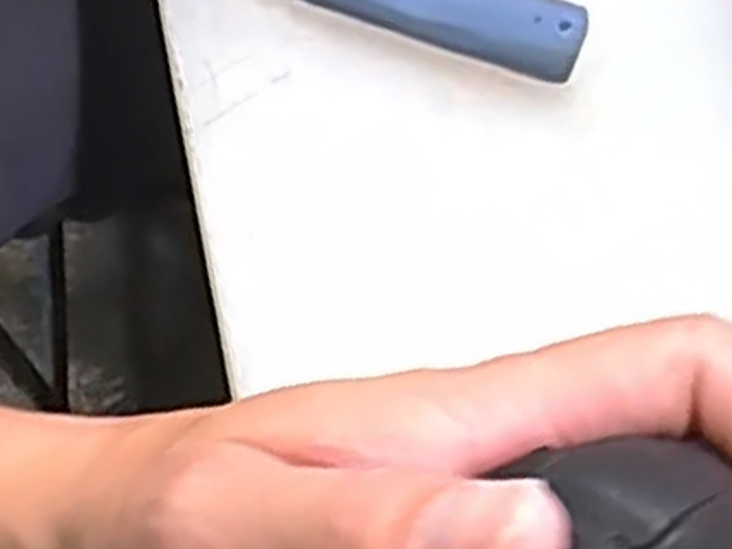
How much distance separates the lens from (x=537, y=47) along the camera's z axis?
1.622ft

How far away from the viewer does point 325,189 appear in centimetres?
49.3

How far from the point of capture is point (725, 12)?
526 mm

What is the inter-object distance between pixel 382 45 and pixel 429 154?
4.8cm

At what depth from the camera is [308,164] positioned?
0.493 meters

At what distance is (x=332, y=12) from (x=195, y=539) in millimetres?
332

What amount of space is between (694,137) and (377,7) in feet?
0.436

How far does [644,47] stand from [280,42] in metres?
0.146

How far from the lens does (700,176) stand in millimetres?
483

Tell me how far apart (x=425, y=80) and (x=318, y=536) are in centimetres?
33.7

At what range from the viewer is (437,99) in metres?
0.498

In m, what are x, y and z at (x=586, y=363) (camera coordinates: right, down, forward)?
(0.039, 0.016, 0.225)

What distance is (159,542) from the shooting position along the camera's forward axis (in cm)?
20.9

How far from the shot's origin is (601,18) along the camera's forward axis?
519mm

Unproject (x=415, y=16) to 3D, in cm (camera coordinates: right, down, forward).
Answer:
(1.9, -10.0, 49.6)

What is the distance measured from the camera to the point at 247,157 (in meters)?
0.490

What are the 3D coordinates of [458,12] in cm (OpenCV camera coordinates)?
(3.5, -10.0, 49.4)
